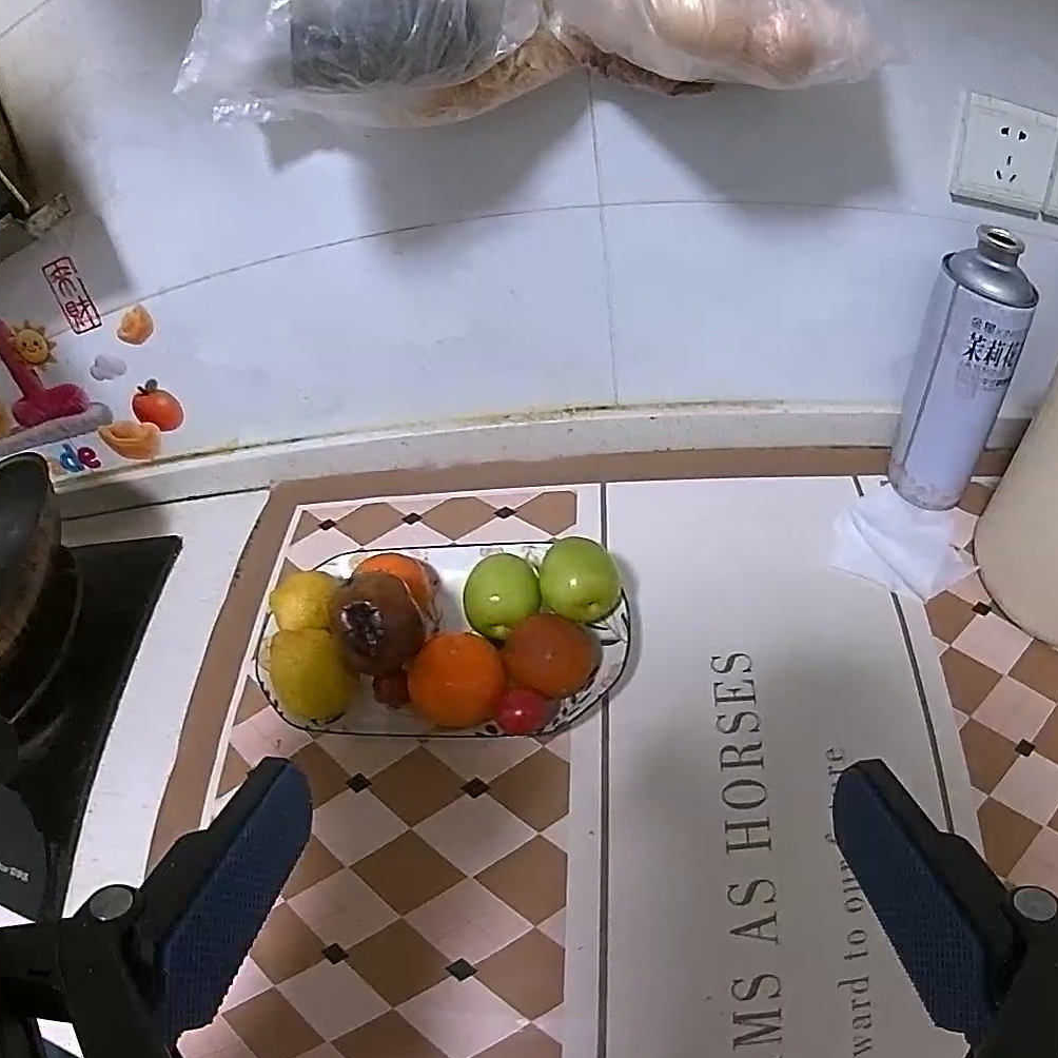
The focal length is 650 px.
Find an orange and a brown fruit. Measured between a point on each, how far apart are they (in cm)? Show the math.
Orange: pixel (454, 674), depth ≈ 39.6 cm
Brown fruit: pixel (372, 612), depth ≈ 38.3 cm
Offset in the image plane ≈ 6.2 cm
Depth offset = 39.6 − 38.3 = 1.3 cm
Distance = √(offset in the image plane² + depth offset²) = √(6.2² + 1.3²) = 6.3 cm
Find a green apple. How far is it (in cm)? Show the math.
Pixel: (576, 574)
Edges: (540, 566), (622, 593)
Apparent span = √((622 − 540)² + (593 − 566)²) = 86 px
True span ≈ 5.7 cm
Distance from the camera = focal length × true span / apparent span = 650 × 5.7 / 86 = 43.1 cm
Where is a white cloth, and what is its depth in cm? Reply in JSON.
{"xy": [887, 542], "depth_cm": 47.1}
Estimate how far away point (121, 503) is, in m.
0.624
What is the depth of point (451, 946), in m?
0.343
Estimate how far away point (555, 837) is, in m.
0.382
